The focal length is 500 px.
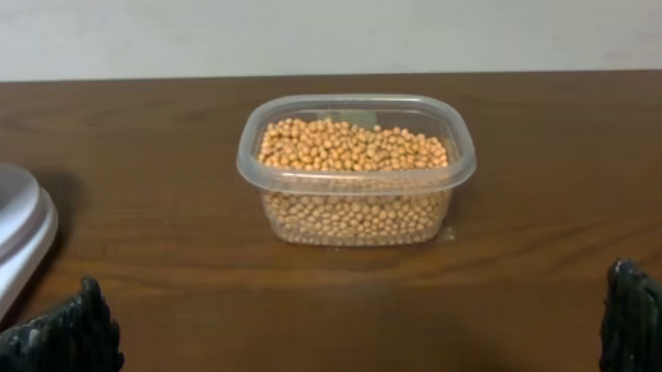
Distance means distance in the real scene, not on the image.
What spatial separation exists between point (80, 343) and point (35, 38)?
61.2 centimetres

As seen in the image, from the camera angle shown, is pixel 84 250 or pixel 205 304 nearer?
pixel 205 304

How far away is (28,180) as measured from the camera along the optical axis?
14.54 inches

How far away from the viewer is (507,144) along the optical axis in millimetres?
477

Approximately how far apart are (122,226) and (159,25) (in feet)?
0.971

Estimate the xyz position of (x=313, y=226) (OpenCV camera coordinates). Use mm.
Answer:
(-12, 27, 346)

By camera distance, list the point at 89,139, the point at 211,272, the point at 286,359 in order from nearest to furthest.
1. the point at 286,359
2. the point at 211,272
3. the point at 89,139

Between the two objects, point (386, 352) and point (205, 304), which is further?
point (205, 304)

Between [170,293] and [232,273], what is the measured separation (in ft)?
0.135

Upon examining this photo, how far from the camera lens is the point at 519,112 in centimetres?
53.1

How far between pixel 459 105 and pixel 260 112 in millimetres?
259

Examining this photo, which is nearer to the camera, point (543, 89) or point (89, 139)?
point (89, 139)

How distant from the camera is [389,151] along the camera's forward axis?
14.40 inches

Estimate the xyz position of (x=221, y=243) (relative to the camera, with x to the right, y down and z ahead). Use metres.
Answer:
(-0.079, 0.041, 0.368)

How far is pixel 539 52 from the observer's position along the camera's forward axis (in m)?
0.614

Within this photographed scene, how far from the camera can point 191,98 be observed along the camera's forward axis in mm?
566

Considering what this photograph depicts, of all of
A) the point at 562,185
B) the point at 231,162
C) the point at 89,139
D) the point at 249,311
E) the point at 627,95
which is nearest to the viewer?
the point at 249,311

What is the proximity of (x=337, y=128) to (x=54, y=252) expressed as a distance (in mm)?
224

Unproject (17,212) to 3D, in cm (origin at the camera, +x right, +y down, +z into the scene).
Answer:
(-21.0, 1.7, 33.8)

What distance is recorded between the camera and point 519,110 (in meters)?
0.535

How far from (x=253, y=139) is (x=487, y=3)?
38.1 cm

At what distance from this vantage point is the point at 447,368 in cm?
28.0

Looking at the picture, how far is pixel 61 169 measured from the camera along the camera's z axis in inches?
17.71
